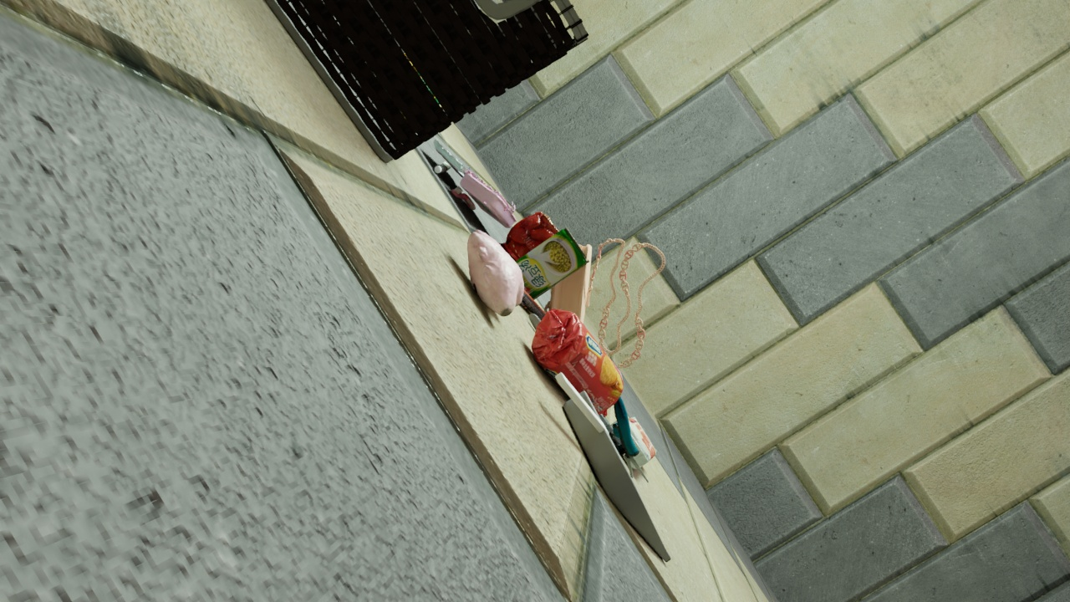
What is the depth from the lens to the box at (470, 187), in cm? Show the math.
Opposite edges: (433, 142), (517, 221)
Real size across the line of sight ≈ 19.4 cm
Size in the image = √((517 − 433)² + (221 − 142)²) = 115 px
Focal length ≈ 770 px
Distance from the camera = focal length × real size ÷ size in the image = 770 × 19.4 ÷ 115 = 129.9 cm
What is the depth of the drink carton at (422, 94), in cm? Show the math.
Opposite edges: (401, 70), (437, 119)
Real size across the line of sight ≈ 9.8 cm
Size in the image = √((437 − 401)² + (119 − 70)²) = 61 px
Distance from the camera = focal length × real size ÷ size in the image = 770 × 9.8 ÷ 61 = 123.7 cm
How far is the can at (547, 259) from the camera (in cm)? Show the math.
Opposite edges: (525, 287), (580, 248)
Real size across the line of sight ≈ 10.4 cm
Size in the image = √((580 − 525)² + (287 − 248)²) = 67 px
Distance from the camera = focal length × real size ÷ size in the image = 770 × 10.4 ÷ 67 = 119.5 cm
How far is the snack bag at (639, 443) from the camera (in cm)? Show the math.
Opposite edges: (635, 418), (633, 468)
Real size across the line of sight ≈ 8.0 cm
Size in the image = √((635 − 633)² + (468 − 418)²) = 50 px
Distance from the camera = focal length × real size ÷ size in the image = 770 × 8.0 ÷ 50 = 123.2 cm
